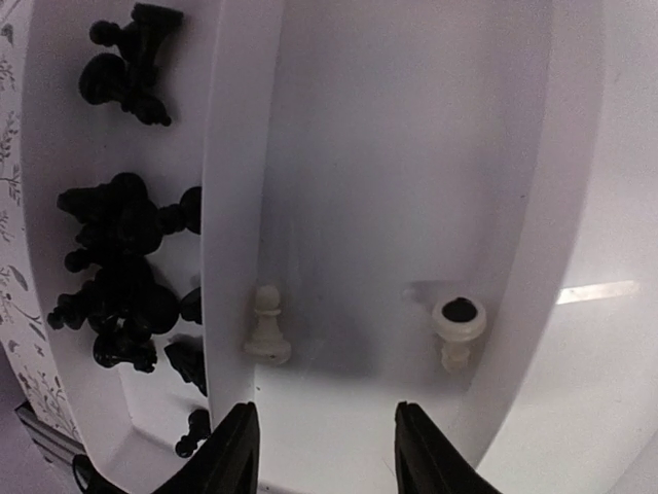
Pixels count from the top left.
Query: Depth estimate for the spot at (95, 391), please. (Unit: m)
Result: 0.137 m
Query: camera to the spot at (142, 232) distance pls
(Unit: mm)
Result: 110 mm
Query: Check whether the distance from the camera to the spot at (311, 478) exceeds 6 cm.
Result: yep
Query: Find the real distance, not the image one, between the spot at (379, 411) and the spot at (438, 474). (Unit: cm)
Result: 6.3 cm
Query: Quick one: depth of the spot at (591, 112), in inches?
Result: 2.9 in
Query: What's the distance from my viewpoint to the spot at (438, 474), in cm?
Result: 5.7 cm
